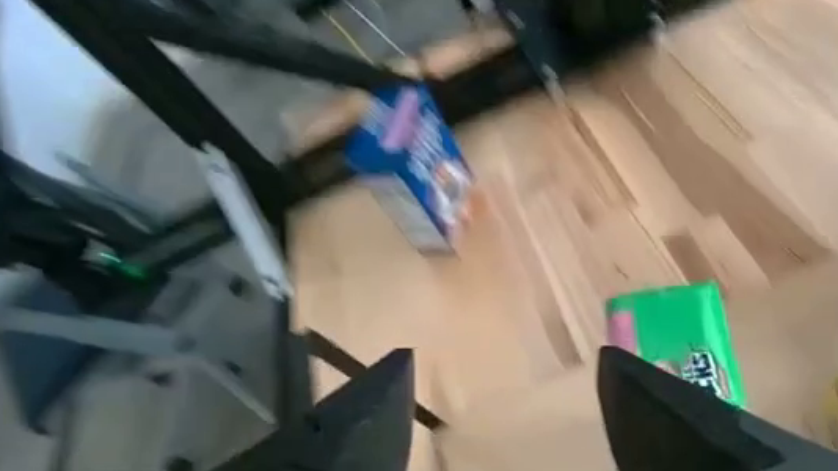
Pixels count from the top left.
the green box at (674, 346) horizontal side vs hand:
Right.
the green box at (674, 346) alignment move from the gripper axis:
Right: 57 mm; down: 22 mm.
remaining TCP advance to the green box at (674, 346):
50 mm.
